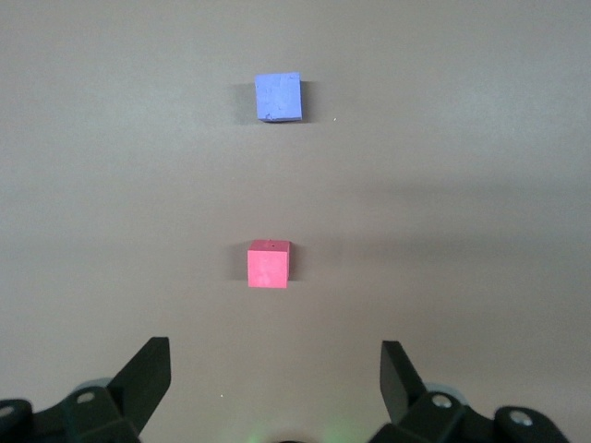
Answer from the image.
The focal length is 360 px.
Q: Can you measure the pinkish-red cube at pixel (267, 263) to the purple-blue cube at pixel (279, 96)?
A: Roughly 24.2 centimeters.
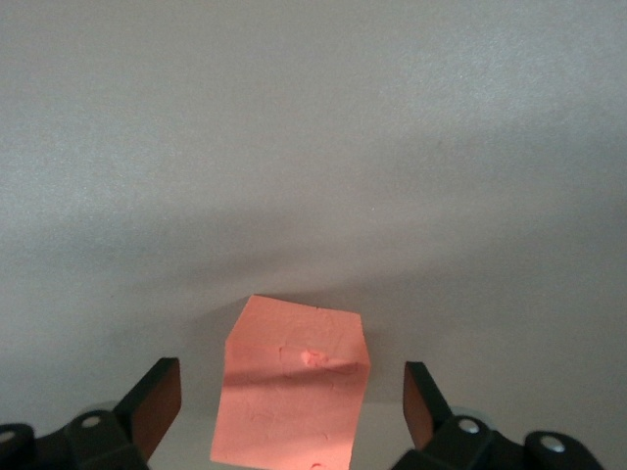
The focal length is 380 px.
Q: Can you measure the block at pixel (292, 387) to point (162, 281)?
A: Roughly 9.9 centimeters.
